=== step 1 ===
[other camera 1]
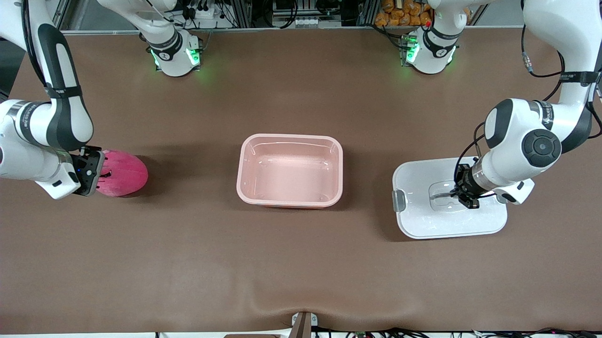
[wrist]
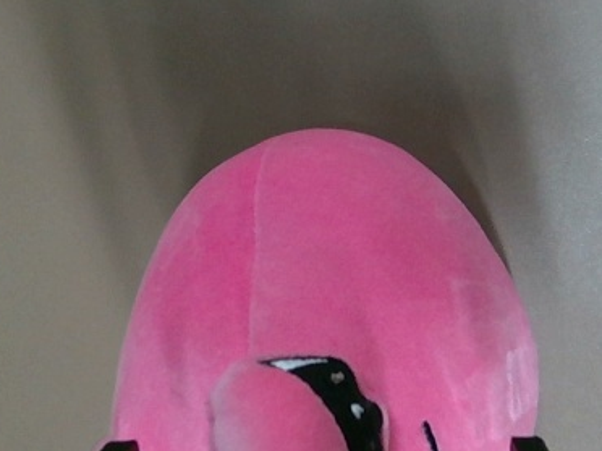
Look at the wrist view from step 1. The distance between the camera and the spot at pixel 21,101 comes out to thirty-four centimetres.
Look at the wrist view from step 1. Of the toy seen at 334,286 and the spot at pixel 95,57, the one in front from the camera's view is the toy seen at 334,286.
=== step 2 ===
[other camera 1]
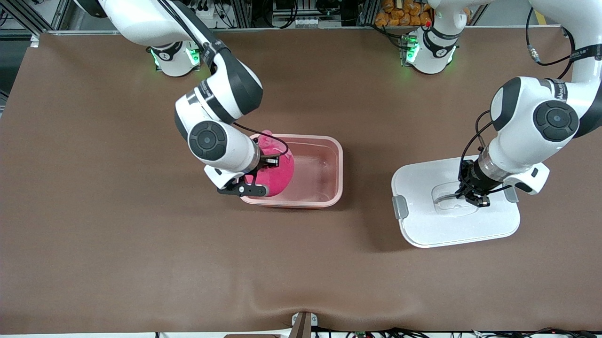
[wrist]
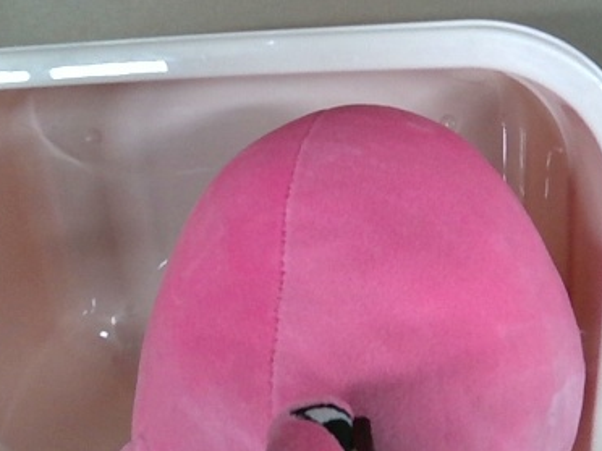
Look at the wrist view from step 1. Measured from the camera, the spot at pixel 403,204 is twenty-one centimetres away.
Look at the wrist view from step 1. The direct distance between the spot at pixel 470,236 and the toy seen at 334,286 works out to seven centimetres.
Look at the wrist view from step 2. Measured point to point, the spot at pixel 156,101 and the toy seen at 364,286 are twenty-two centimetres apart.
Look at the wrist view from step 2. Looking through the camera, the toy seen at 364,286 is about eighteen centimetres away.
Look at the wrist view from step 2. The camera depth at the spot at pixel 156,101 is thirty-six centimetres.
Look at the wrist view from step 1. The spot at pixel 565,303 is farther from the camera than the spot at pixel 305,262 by eight centimetres.
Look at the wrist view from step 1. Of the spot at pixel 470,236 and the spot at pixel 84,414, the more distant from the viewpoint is the spot at pixel 84,414.
